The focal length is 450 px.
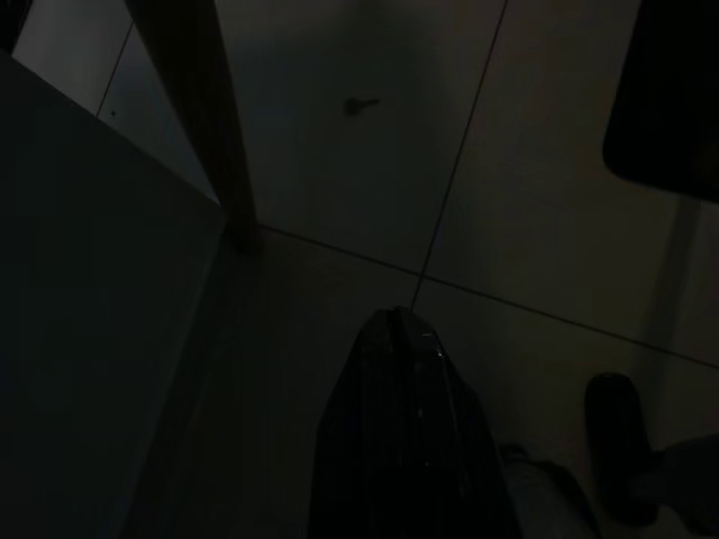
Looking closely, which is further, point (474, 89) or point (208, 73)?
point (474, 89)

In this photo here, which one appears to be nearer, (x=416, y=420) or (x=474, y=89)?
(x=416, y=420)

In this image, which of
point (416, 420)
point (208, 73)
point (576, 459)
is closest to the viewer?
point (416, 420)

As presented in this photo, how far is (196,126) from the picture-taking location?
0.366 metres

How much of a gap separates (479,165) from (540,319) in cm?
25.2

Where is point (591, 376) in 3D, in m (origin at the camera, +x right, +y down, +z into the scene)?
(0.334, 0.153, 0.643)

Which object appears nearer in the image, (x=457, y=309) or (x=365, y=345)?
(x=365, y=345)

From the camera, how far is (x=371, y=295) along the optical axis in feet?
2.258

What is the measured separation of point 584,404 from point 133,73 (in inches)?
35.81

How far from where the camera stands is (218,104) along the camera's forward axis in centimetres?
35.0

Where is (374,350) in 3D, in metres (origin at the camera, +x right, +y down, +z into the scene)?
(0.003, 0.016, 0.088)

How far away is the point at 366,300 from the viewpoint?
688mm

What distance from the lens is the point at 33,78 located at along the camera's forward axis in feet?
1.019

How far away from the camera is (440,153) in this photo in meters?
0.710

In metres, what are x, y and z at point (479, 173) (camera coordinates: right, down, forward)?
(0.186, -0.151, 0.699)

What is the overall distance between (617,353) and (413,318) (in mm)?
662

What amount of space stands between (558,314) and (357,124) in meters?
0.429

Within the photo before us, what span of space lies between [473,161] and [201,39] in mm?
503

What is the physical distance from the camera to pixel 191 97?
0.328 meters

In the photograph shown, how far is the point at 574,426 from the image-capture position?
0.635 m

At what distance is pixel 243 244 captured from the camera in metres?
0.679

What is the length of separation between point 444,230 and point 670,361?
370mm

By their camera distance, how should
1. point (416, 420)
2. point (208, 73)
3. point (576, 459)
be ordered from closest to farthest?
point (416, 420) → point (208, 73) → point (576, 459)
